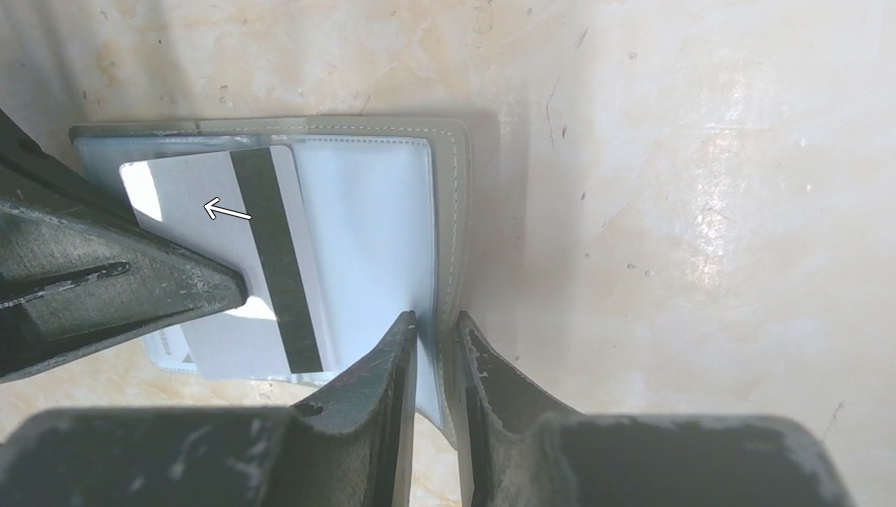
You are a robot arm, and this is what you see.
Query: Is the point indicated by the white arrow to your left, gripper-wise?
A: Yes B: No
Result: A: Yes
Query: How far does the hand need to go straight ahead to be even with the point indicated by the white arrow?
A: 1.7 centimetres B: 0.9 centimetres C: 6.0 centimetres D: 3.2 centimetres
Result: D: 3.2 centimetres
